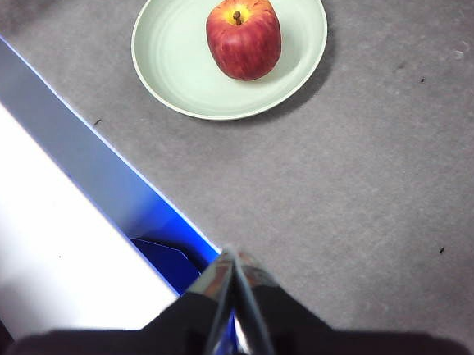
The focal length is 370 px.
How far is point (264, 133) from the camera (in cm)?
36.4
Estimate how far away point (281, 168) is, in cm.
35.1
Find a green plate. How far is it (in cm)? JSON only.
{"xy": [174, 62], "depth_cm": 40.0}
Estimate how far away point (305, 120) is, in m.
0.363
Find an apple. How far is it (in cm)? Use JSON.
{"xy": [243, 29], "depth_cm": 32.2}
